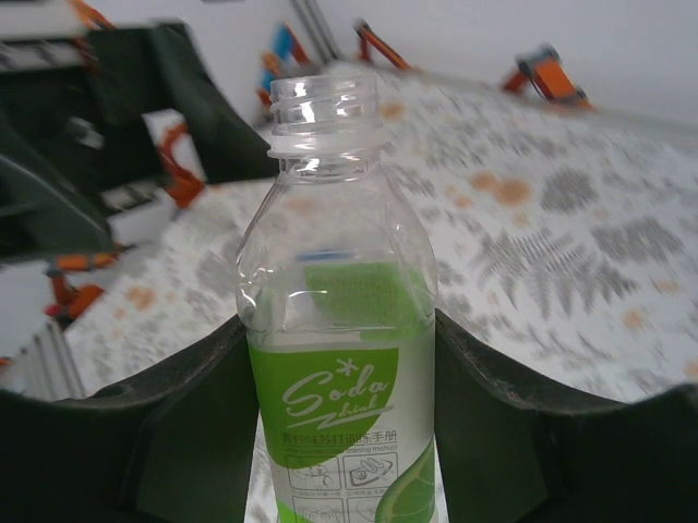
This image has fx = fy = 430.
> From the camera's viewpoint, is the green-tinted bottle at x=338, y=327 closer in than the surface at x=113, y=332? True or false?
True
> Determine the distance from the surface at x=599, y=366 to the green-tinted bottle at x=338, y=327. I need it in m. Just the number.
0.358
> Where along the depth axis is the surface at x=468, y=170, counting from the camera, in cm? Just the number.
55.1
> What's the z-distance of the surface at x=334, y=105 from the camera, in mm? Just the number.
107
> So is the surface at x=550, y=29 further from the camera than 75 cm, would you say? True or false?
False
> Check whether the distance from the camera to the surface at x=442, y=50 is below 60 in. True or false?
True
